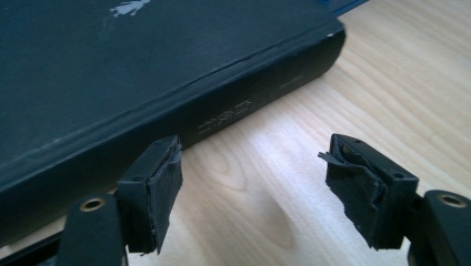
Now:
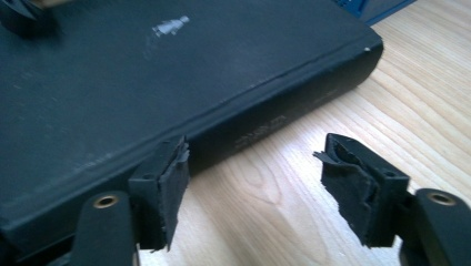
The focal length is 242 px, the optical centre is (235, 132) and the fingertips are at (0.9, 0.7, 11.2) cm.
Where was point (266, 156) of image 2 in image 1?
[232, 143]
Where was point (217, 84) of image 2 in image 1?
[178, 67]
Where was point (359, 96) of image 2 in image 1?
[325, 84]
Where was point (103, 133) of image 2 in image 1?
[51, 118]
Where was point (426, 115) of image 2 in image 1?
[387, 102]
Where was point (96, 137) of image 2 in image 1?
[41, 122]
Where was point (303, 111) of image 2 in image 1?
[269, 97]
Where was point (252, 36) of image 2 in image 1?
[216, 19]
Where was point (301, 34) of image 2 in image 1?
[266, 19]
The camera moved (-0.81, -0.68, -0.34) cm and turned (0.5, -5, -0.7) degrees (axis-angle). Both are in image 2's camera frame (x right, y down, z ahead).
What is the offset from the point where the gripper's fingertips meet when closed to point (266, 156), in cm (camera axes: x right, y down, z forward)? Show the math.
In image 1: (232, 143)
Lens distortion: small
Without the rotation = (232, 143) rotated by (-0.5, 5, 0.7) degrees = (253, 145)
Shift in x = 253 − 266 = -13 px
Pixels from centre = 253 − 235 = 18 px
Depth = (focal length × move right − pixels from centre × move ahead) ÷ shift = (242 × (-0.81) − 18 × (-0.34)) ÷ (-13) = (-196.02 − (-6.12)) ÷ (-13) = -189.9 ÷ (-13) = 14.6 cm
Right of the camera = (x − centre x) × depth ÷ focal length = (266 − 235) × 14.6 ÷ 242 = 1.9 cm
Down from the camera = (y − centre y) × depth ÷ focal length = (156 − 132) × 14.6 ÷ 242 = 1.4 cm
Offset = (right, down, depth) − fingertips = (1.9, 1.4, 14.6) − (0.9, 0.7, 11.2) = (1.0, 0.7, 3.4) cm
Between the fingers? no
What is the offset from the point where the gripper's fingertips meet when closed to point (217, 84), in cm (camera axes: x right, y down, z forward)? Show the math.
In image 1: (178, 67)
Lens distortion: small
Without the rotation = (178, 67) rotated by (-0.5, 5, 0.7) degrees = (201, 70)
Shift in x = 201 − 217 = -16 px
Pixels from centre = 201 − 235 = -34 px
Depth = (focal length × move right − pixels from centre × move ahead) ÷ shift = (242 × (-0.81) − (-34) × (-0.34)) ÷ (-16) = (-196.02 − 11.56) ÷ (-16) = -207.58 ÷ (-16) = 13.0 cm
Right of the camera = (x − centre x) × depth ÷ focal length = (217 − 235) × 13.0 ÷ 242 = -1.0 cm
Down from the camera = (y − centre y) × depth ÷ focal length = (84 − 132) × 13.0 ÷ 242 = -2.6 cm
Offset = (right, down, depth) − fingertips = (-1.0, -2.6, 13.0) − (0.9, 0.7, 11.2) = (-1.9, -3.3, 1.8) cm
Between the fingers? no
